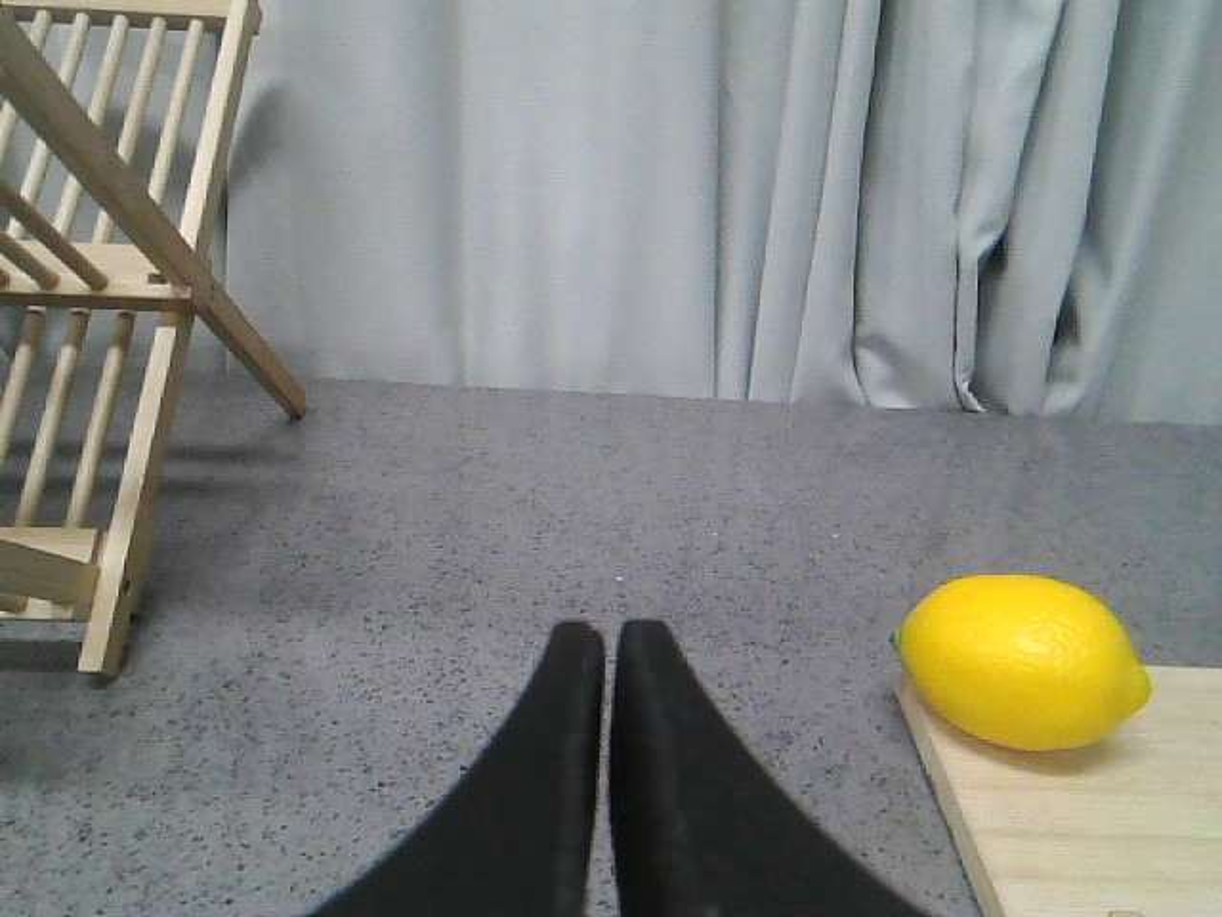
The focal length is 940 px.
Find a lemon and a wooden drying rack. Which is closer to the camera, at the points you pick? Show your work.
Lemon: pixel (1024, 660), depth ≈ 34.7 cm
Wooden drying rack: pixel (65, 572), depth ≈ 38.8 cm
Comparison: 34.7 < 38.8
Answer: lemon
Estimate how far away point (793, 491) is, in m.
0.600
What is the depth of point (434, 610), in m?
0.471
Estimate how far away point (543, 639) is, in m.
0.453
